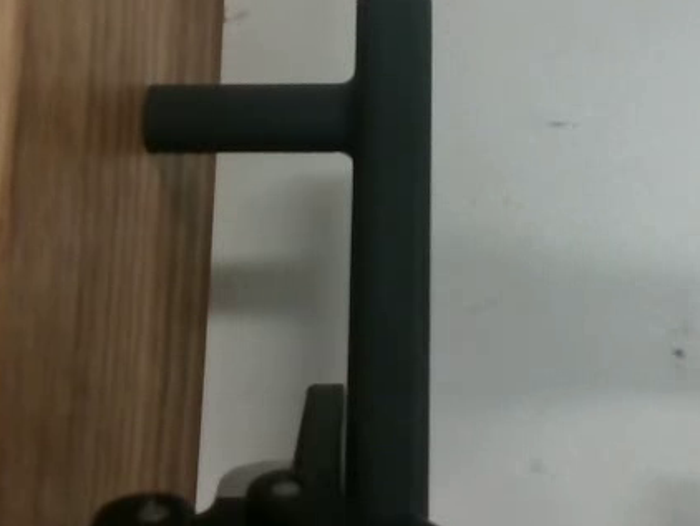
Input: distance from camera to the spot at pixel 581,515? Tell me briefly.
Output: The camera is 0.235 metres from the spot at pixel 581,515.
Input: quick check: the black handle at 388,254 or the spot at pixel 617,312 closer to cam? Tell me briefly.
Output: The black handle at 388,254 is closer to the camera.
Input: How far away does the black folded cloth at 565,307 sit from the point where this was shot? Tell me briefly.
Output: I don't see any black folded cloth in this image.
